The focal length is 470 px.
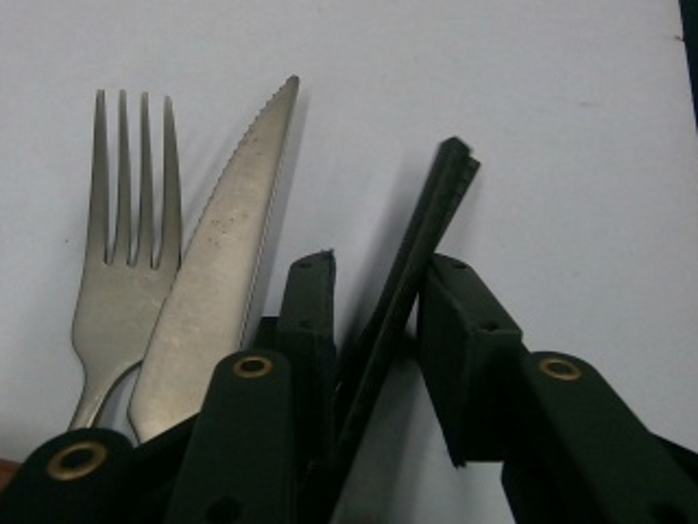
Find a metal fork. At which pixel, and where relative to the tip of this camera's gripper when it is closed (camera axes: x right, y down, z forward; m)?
(127, 252), offset (-0.062, -0.009, 0.002)

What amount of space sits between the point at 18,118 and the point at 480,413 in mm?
144

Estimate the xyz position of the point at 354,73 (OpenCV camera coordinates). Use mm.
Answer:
(2, -56, 141)

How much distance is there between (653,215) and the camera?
12.4 cm

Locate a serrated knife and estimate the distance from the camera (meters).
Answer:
(217, 263), 0.112 meters

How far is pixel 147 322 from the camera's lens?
107mm

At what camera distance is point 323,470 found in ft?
0.26

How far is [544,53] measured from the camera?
146 mm

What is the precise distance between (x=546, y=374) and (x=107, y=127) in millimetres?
126

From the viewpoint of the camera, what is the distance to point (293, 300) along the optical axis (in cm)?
8.3

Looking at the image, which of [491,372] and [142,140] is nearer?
[491,372]

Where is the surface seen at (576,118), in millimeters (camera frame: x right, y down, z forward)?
(65, -41, 136)

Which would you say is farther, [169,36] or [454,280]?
[169,36]

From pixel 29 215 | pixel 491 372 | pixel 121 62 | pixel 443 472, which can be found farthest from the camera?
pixel 121 62

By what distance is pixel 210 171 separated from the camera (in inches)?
4.96

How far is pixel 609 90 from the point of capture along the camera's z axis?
14.1 cm

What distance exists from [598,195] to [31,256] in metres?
0.15

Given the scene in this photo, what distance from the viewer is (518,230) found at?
121 millimetres

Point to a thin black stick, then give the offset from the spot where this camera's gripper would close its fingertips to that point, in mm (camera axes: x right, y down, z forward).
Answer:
(408, 295), offset (4, 0, -24)

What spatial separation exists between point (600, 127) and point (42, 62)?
166 mm
